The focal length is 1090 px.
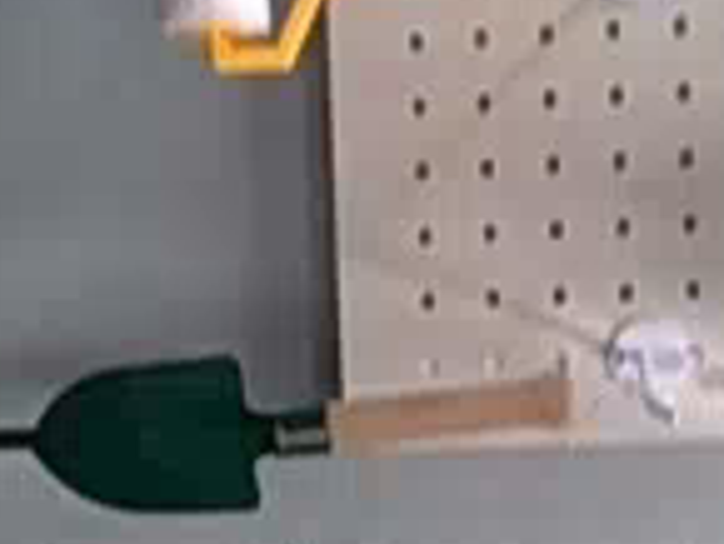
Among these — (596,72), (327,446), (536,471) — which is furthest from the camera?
(536,471)

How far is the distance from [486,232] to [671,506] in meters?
0.159

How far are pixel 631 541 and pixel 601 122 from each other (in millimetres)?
200

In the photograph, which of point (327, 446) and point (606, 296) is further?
point (606, 296)

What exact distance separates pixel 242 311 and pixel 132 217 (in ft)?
0.239

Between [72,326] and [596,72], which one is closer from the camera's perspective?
[596,72]

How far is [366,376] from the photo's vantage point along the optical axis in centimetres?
49.0

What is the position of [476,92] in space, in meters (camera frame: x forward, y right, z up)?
(0.480, 0.051, 0.081)

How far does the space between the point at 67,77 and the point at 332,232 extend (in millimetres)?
155

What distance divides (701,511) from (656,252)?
131mm

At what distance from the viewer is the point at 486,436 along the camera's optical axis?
51.7 centimetres

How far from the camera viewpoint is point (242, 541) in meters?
0.541

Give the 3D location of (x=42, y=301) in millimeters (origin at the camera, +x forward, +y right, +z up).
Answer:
(543, -161, -15)

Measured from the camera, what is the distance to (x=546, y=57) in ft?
1.564

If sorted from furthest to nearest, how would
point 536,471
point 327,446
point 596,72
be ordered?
point 536,471 → point 596,72 → point 327,446

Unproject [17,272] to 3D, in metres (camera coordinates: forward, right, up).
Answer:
(0.544, -0.174, 0.000)

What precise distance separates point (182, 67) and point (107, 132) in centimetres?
5.0

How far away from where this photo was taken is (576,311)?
0.480 m

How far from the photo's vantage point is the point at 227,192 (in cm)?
52.8

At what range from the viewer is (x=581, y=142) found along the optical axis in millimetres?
477

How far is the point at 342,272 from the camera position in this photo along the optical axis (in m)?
0.489

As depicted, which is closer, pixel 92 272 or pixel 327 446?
pixel 327 446

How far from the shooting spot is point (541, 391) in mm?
390
